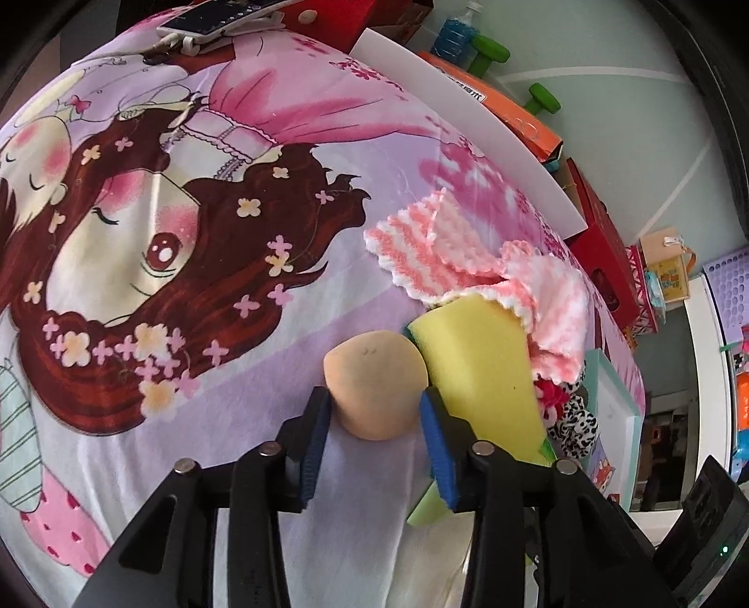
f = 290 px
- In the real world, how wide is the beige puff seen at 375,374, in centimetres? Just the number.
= 4.3
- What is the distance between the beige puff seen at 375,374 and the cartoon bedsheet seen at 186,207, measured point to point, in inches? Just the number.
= 4.6
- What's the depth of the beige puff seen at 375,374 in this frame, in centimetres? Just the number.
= 11.8
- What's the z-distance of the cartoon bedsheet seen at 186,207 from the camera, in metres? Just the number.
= 0.107
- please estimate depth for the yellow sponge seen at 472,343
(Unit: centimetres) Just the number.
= 12.8
